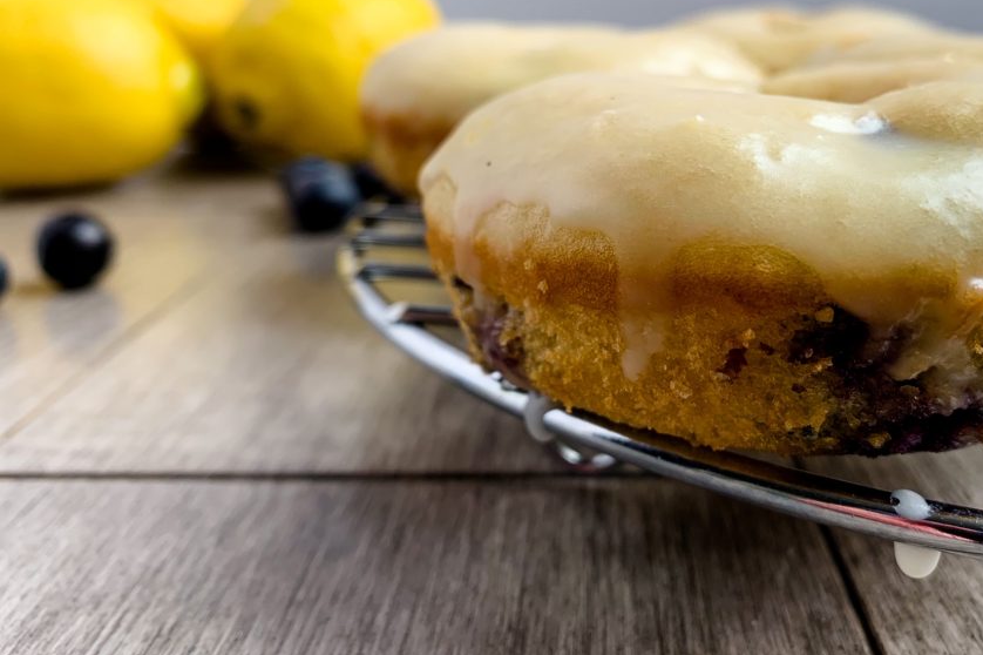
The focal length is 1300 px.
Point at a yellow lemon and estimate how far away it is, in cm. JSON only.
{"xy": [313, 54], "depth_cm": 32.6}
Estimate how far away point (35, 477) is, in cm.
18.8
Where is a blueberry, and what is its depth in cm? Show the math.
Location: (318, 194)
Edge pixels: (291, 163), (345, 222)
Span in the image = √((345 - 291)² + (222 - 163)²) = 80 px
True span ≈ 1.8 cm
Distance from the camera = focal length × true span / span in the image = 1300 × 1.8 / 80 = 29.2 cm
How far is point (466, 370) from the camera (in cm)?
17.9
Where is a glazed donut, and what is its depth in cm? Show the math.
Location: (504, 66)
Edge pixels: (360, 106), (732, 47)
Span in the image = √((732 - 360)² + (106 - 47)²) = 377 px
True span ≈ 7.0 cm
Distance from the camera = focal length × true span / span in the image = 1300 × 7.0 / 377 = 24.1 cm
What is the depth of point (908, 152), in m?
0.161
